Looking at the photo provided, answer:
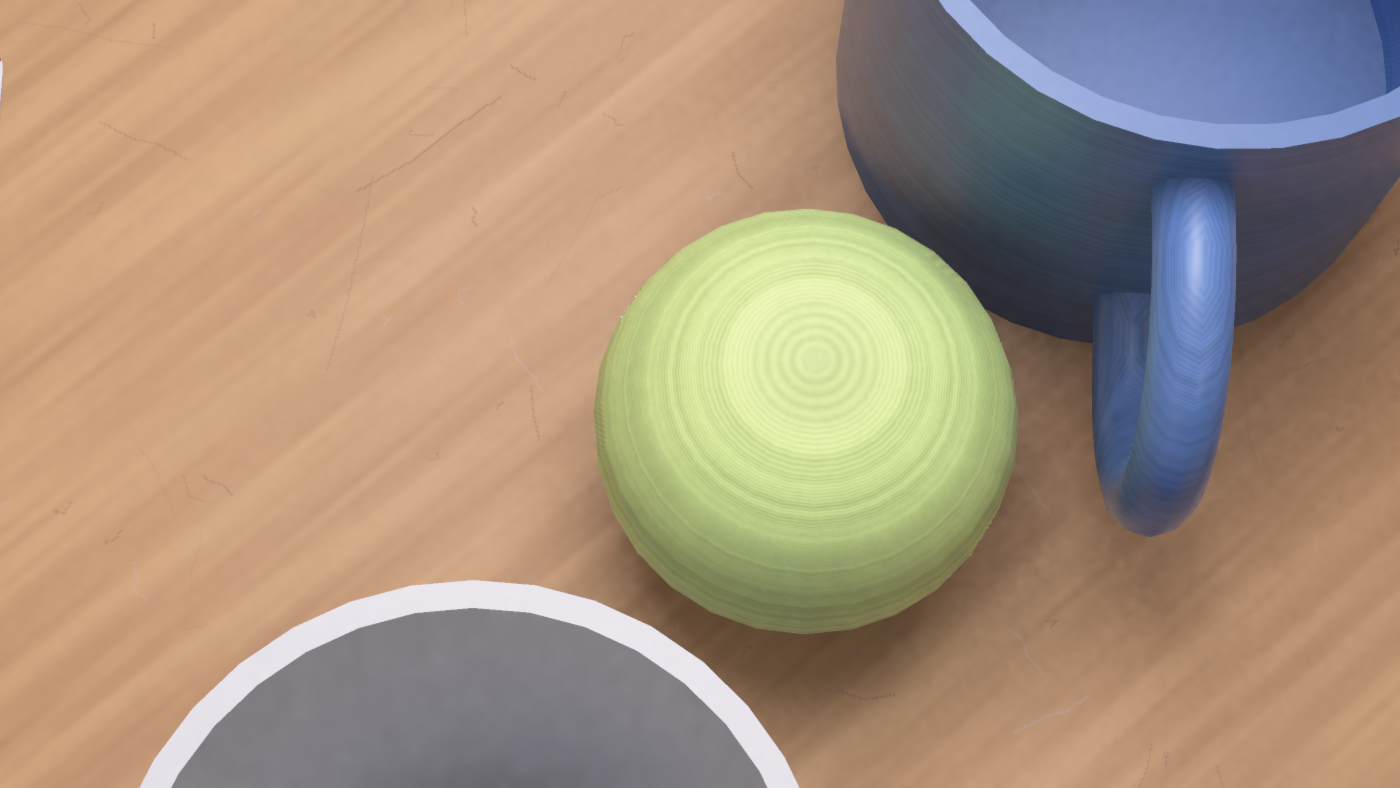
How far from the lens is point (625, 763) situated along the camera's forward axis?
12.13 inches

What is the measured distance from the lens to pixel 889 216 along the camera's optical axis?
364 mm

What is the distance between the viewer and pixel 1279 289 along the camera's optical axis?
35.2 centimetres

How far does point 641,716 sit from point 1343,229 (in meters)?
0.12

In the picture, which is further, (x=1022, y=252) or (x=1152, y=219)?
(x=1022, y=252)

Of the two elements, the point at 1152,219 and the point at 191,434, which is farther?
the point at 191,434

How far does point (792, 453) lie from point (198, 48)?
4.88 inches

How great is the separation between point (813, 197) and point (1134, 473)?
82 mm

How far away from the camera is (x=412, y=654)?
11.13 inches

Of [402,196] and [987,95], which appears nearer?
[987,95]

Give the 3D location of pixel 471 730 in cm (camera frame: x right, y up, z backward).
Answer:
(-2.8, -4.1, -31.0)

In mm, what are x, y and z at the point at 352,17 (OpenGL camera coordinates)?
(-51, 55, -376)

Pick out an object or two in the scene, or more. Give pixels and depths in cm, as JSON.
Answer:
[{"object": "mug", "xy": [1108, 172], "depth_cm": 30.4}]

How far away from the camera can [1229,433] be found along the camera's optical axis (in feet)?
1.18

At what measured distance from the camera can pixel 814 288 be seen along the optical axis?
309 millimetres

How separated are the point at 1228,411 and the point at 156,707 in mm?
154

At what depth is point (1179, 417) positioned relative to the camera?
29.6 cm

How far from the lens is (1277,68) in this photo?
0.37 metres
